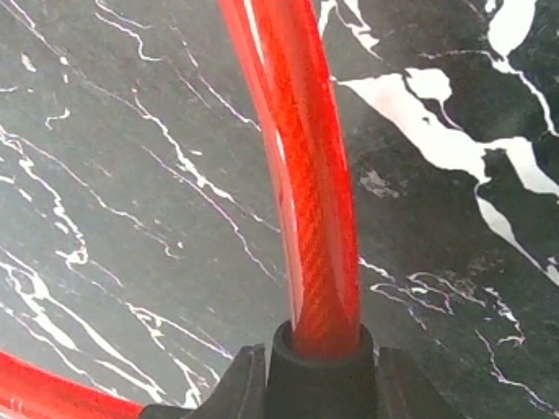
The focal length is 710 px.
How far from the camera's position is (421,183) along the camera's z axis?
0.143 m

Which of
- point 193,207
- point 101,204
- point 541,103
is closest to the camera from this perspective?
point 541,103

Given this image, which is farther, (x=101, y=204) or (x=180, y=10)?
(x=101, y=204)

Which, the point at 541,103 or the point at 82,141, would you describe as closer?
the point at 541,103

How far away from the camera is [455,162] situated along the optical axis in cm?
13.5

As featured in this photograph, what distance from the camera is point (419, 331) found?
17.9 centimetres

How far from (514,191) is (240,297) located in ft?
0.326

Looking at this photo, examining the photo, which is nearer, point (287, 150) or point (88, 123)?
point (287, 150)

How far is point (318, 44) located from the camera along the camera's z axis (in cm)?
11.3

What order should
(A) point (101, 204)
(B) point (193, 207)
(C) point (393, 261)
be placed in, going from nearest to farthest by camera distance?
1. (C) point (393, 261)
2. (B) point (193, 207)
3. (A) point (101, 204)

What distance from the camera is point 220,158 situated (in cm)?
16.9

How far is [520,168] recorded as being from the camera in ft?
0.421

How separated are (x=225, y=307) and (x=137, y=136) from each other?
0.064m

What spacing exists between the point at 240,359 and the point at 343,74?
0.188 feet

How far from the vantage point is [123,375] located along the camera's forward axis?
0.305 meters

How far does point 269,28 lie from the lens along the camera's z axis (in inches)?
4.28

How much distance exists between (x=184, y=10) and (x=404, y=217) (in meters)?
0.061

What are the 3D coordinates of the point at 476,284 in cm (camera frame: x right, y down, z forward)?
(4.5, 1.7, 15.6)

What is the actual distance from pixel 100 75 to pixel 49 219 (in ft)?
0.256

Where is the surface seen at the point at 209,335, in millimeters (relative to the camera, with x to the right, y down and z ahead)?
(-23, 42, 237)

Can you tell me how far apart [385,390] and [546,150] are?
0.167 ft

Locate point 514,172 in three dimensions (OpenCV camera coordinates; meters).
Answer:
(0.044, -0.007, 0.130)

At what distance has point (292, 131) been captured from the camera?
11.6 centimetres
